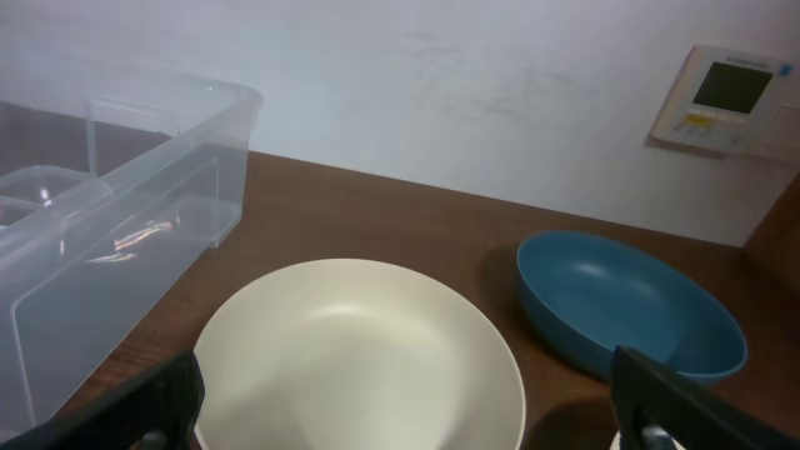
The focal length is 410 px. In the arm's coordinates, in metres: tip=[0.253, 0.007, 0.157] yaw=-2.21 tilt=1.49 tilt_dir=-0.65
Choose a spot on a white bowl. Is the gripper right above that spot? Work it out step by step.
White bowl: pixel (356, 361)
Where the gripper would land: below the image
Error right in the image ≈ -0.001 m
Error up in the image ≈ 0.150 m
Image right, in the arm's axes = (cos(yaw), sin(yaw)) = (cos(-2.21), sin(-2.21)) = (-0.597, -0.803)
Image up, in the arm's axes = (-sin(yaw), cos(yaw)) = (0.803, -0.597)
Move = error right * image right + error up * image up = -0.001 * (-0.597, -0.803) + 0.150 * (0.803, -0.597) = (0.121, -0.089) m
New position = tip + move = (0.253, 0.007) + (0.121, -0.089) = (0.374, -0.082) m
Distance to move = sqrt(0.121^2 + (-0.089)^2) = 0.150 m
Lined up (within 0.02 m)? 0.150 >= 0.02, so no
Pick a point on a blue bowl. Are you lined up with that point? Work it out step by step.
Blue bowl: pixel (609, 299)
Where the gripper would land: below the image
Error right in the image ≈ 0.266 m
Error up in the image ≈ 0.282 m
Image right, in the arm's axes = (cos(yaw), sin(yaw)) = (cos(-2.21), sin(-2.21)) = (-0.597, -0.803)
Image up, in the arm's axes = (-sin(yaw), cos(yaw)) = (0.803, -0.597)
Move = error right * image right + error up * image up = 0.266 * (-0.597, -0.803) + 0.282 * (0.803, -0.597) = (0.068, -0.382) m
New position = tip + move = (0.253, 0.007) + (0.068, -0.382) = (0.321, -0.375) m
Distance to move = sqrt(0.068^2 + (-0.382)^2) = 0.388 m
Lined up (within 0.02 m)? 0.388 >= 0.02, so no
